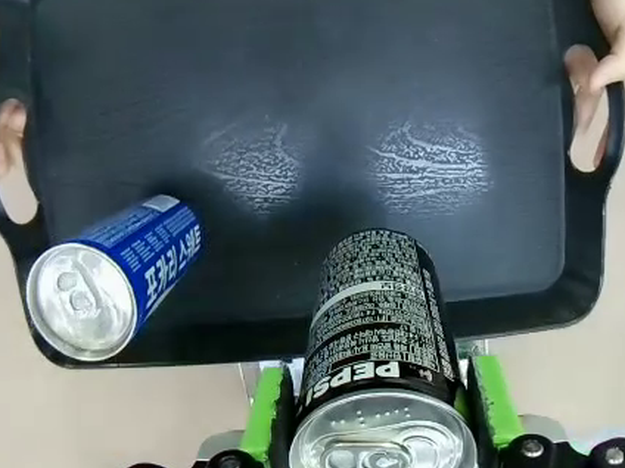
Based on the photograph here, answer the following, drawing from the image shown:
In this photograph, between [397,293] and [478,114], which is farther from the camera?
[478,114]

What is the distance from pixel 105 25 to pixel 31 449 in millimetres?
546

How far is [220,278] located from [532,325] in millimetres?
209

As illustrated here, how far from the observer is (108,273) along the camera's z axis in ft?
0.786

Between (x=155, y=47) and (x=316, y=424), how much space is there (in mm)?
277

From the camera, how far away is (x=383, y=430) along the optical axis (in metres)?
0.121

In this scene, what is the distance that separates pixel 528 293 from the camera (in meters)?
0.348

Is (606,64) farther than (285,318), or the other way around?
(285,318)

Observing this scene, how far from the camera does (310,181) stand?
0.335 metres

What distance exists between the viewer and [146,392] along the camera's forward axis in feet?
1.848

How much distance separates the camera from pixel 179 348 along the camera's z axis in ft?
1.125

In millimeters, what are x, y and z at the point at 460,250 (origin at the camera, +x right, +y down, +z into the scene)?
(97, 11, 342)

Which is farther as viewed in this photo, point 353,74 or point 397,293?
point 353,74

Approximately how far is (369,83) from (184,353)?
0.689 feet

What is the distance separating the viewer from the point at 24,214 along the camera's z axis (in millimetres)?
337

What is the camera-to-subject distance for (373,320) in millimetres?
151

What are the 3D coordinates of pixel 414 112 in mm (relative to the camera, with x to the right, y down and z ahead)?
(64, -76, 325)
